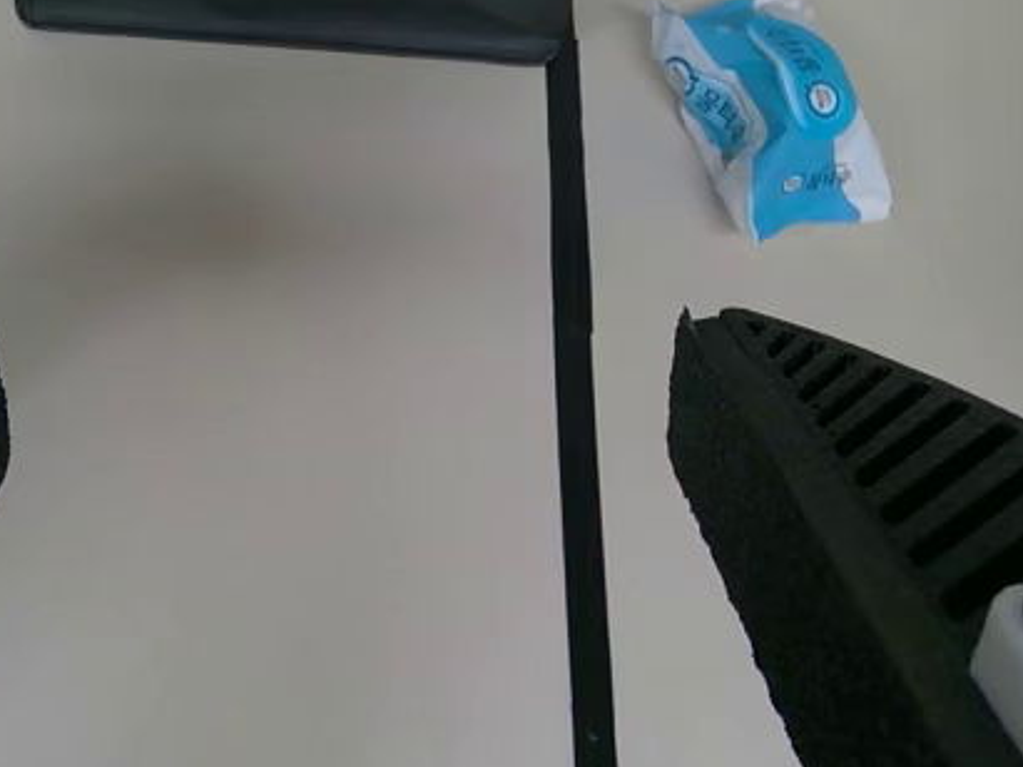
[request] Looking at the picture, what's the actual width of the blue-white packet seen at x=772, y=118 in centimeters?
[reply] 8.1 cm
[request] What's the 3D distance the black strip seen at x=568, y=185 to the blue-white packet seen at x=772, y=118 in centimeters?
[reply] 10.4 cm
